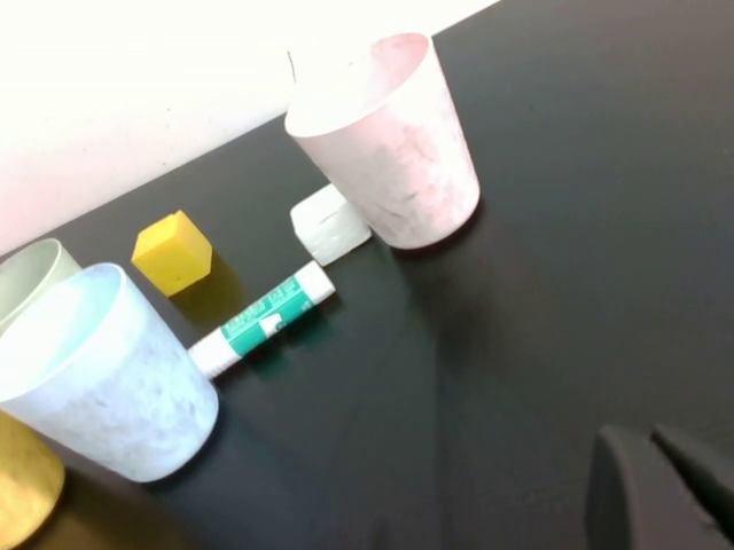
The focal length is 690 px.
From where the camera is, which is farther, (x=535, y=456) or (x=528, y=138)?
(x=528, y=138)

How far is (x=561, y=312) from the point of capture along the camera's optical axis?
263 millimetres

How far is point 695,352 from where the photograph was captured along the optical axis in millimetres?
225

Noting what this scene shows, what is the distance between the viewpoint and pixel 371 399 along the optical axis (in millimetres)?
281

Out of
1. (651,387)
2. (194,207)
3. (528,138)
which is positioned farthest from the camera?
(194,207)

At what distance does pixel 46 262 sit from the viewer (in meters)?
0.41

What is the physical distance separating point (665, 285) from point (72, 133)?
529mm

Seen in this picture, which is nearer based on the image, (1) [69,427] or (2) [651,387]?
(2) [651,387]

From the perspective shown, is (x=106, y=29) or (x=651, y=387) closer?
(x=651, y=387)

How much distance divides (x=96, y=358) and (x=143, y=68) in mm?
387

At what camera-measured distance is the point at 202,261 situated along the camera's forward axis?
44.9cm

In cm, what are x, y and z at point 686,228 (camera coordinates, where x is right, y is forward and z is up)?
(12.3, 26.1, 2.0)

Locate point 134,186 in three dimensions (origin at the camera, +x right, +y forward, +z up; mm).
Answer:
(-207, 647, 90)

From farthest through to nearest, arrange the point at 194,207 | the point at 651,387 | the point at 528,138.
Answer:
the point at 194,207 > the point at 528,138 > the point at 651,387

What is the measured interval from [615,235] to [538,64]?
0.523 feet

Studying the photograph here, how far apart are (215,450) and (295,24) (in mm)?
381

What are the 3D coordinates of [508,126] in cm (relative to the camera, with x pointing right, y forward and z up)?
(8.0, 36.7, 8.3)

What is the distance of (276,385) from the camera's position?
317 millimetres

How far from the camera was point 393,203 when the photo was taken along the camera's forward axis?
0.31 metres

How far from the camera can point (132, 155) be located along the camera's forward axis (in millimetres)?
630

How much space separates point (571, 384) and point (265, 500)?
0.12m

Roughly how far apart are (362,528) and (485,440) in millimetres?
52

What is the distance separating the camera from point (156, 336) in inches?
11.41
